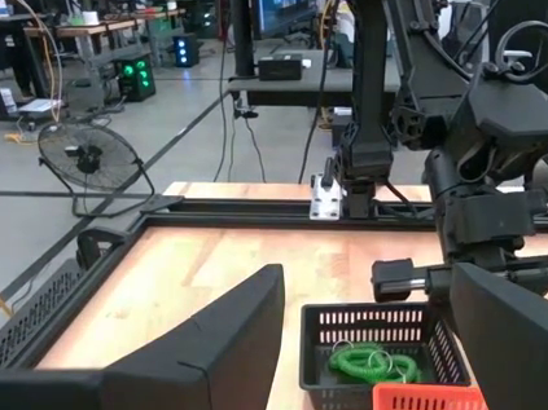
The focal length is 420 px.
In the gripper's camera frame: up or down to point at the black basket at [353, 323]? The gripper should go down.
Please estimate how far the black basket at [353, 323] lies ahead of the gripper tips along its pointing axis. Around 31 centimeters to go.
